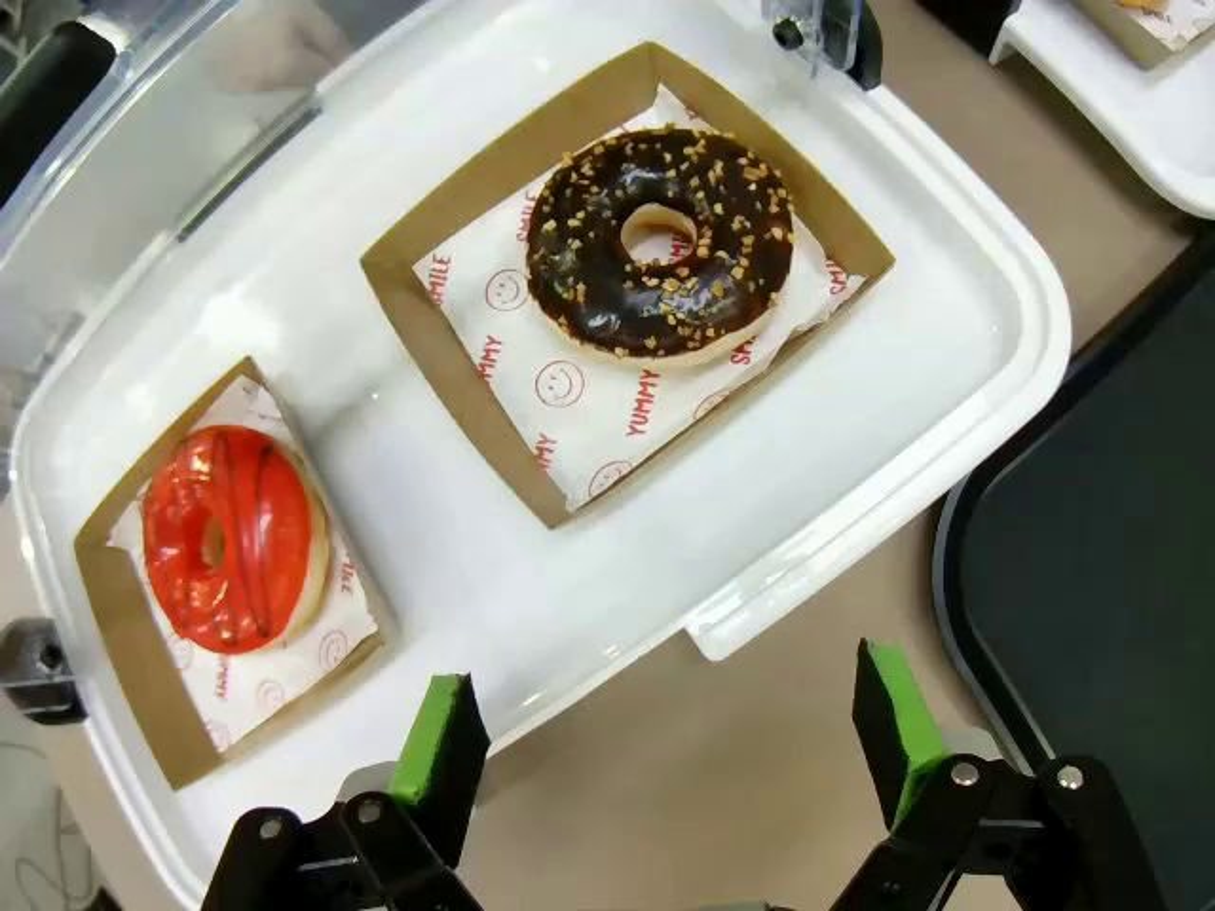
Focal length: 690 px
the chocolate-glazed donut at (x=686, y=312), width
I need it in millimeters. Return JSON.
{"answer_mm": 90}
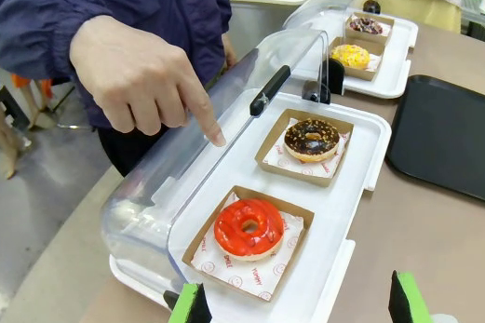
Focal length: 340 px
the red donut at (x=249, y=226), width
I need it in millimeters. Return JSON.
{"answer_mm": 92}
